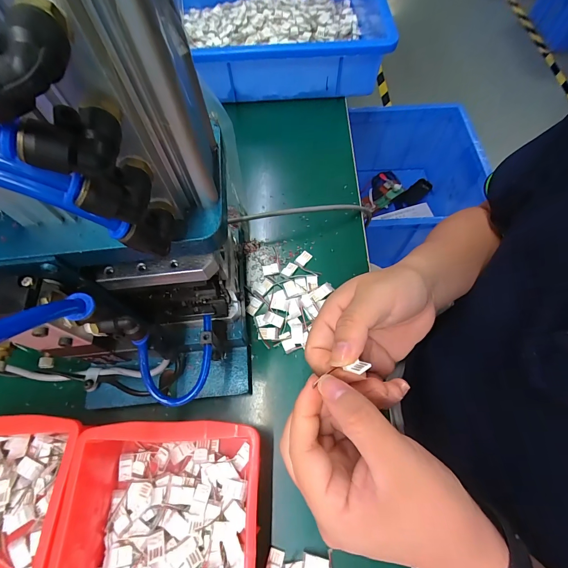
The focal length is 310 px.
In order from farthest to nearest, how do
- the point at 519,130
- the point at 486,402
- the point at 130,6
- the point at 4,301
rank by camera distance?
the point at 519,130 → the point at 486,402 → the point at 4,301 → the point at 130,6

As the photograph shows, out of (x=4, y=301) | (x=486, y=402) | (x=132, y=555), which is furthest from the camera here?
(x=486, y=402)

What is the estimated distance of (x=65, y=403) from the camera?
0.288 metres

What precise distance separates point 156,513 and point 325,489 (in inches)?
6.25

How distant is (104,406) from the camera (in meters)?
0.272

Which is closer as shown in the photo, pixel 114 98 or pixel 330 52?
pixel 114 98

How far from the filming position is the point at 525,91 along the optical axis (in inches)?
51.96

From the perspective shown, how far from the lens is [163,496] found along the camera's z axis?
241mm

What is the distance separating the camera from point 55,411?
0.285 m

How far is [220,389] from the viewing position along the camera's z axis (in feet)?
0.912

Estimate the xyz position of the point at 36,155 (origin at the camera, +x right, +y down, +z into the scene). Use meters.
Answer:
(-0.071, -0.037, 0.088)

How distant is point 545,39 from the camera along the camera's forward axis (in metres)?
1.263

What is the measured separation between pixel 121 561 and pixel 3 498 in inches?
4.22

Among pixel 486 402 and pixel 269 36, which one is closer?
pixel 486 402

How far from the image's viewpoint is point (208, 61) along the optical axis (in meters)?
0.382

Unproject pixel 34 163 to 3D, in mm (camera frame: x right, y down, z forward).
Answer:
(-71, -34, 88)

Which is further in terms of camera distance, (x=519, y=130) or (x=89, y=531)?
(x=519, y=130)

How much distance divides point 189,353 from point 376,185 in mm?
895

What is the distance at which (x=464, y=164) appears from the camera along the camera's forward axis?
76.8 centimetres

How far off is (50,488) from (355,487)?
24.7cm

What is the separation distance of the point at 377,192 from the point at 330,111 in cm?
55.5

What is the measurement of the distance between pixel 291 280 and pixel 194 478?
0.199 m

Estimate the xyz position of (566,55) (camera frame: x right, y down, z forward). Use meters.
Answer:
(1.116, -0.899, 1.213)
